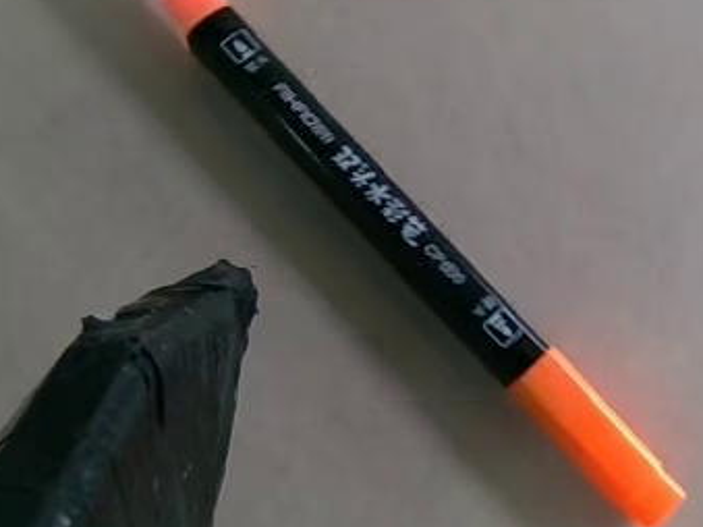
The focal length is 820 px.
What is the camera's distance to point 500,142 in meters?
0.154

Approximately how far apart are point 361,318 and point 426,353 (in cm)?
1.3

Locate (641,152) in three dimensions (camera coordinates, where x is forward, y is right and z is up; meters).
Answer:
(0.153, 0.057, 0.022)

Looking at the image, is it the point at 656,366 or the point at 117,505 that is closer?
the point at 117,505

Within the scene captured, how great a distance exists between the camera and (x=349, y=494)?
13.8cm

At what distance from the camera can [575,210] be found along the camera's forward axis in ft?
0.493

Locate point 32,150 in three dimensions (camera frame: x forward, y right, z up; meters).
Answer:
(0.152, -0.057, 0.020)

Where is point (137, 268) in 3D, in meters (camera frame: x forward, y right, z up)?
(0.148, -0.037, -0.001)

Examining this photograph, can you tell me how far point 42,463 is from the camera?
0.211 ft

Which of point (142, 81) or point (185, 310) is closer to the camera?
point (185, 310)

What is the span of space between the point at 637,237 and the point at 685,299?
14mm

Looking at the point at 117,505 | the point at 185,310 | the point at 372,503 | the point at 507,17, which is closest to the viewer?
the point at 117,505

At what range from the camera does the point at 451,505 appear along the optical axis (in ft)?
0.453

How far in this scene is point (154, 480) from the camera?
7.4 centimetres

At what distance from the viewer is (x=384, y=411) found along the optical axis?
0.466ft

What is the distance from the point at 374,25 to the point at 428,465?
84 millimetres

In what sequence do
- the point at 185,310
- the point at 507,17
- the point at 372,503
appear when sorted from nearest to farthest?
1. the point at 185,310
2. the point at 372,503
3. the point at 507,17

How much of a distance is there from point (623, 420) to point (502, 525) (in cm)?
2.8

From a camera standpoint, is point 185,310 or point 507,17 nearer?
point 185,310

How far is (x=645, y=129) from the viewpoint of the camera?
154 mm

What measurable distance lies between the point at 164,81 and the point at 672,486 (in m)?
0.117

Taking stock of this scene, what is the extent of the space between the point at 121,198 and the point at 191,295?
64 mm

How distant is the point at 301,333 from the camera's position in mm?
145
